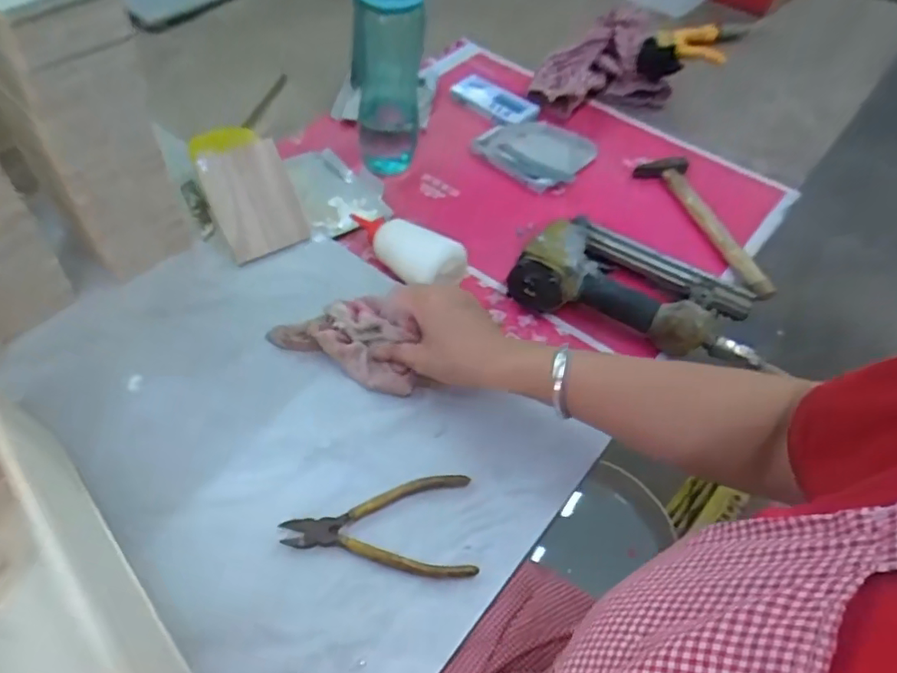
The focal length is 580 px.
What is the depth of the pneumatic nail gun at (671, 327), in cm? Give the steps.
Edges: (505, 282), (776, 369)
Real size across the line of sight ≈ 30.2 cm
Apparent size = √((776 − 505)² + (369 − 282)²) = 285 px
Depth = focal length × real size / apparent size = 580 × 30.2 / 285 = 61.5 cm
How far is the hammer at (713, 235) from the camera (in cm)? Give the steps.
Edges: (643, 161), (775, 290)
Real size across the line of sight ≈ 22.6 cm
Apparent size = √((775 − 643)² + (290 − 161)²) = 185 px
Depth = focal length × real size / apparent size = 580 × 22.6 / 185 = 70.9 cm
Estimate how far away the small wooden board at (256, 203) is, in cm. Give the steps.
Edges: (221, 128), (273, 253)
Real size across the line of sight ≈ 14.6 cm
Apparent size = √((273 − 221)² + (253 − 128)²) = 135 px
Depth = focal length × real size / apparent size = 580 × 14.6 / 135 = 62.7 cm
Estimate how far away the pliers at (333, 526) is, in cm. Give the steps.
Edges: (279, 526), (478, 572)
Real size across the line of sight ≈ 16.4 cm
Apparent size = √((478 − 279)² + (572 − 526)²) = 204 px
Depth = focal length × real size / apparent size = 580 × 16.4 / 204 = 46.6 cm
